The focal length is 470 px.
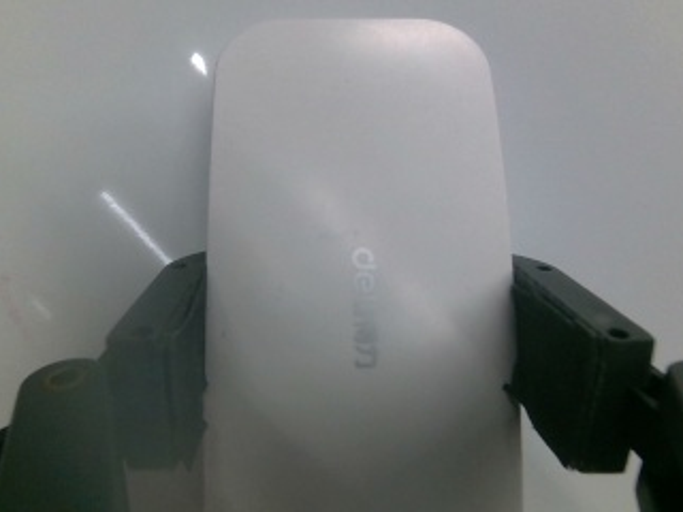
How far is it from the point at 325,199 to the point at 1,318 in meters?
0.090

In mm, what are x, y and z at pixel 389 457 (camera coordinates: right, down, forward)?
(8, 35, 80)

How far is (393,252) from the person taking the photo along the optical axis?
0.086 metres

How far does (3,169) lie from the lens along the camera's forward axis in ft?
0.385

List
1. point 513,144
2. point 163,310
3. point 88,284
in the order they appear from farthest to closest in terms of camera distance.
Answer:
1. point 513,144
2. point 88,284
3. point 163,310

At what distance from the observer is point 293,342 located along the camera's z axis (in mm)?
82

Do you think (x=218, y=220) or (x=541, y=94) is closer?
(x=218, y=220)

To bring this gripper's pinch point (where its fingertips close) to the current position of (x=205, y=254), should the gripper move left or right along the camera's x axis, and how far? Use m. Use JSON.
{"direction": "left", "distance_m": 0.029}

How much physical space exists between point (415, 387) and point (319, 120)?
0.053 m

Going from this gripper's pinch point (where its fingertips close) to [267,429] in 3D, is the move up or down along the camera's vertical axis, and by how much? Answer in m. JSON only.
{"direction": "down", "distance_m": 0.024}

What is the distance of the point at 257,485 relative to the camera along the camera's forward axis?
8.0 centimetres

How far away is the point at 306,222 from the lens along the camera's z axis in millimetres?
86

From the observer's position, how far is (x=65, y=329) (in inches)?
4.43

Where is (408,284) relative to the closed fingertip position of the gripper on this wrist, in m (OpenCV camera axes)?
(0.010, -0.001, -0.028)

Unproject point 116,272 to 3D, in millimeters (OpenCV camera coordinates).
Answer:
(-58, 4, 116)

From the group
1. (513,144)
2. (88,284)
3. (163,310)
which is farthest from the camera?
(513,144)

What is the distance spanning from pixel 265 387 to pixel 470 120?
0.211 ft

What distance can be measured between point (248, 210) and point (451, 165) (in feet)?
0.131

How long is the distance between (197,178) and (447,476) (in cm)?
9.1

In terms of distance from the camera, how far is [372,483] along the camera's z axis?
80mm

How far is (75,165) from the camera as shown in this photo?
0.391ft

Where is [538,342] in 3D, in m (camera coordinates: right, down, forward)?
(0.033, 0.015, 0.081)

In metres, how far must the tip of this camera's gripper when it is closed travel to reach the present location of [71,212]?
0.075

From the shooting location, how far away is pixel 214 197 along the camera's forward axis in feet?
0.285

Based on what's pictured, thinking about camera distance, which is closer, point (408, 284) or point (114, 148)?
point (408, 284)

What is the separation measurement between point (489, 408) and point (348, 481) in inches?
1.10
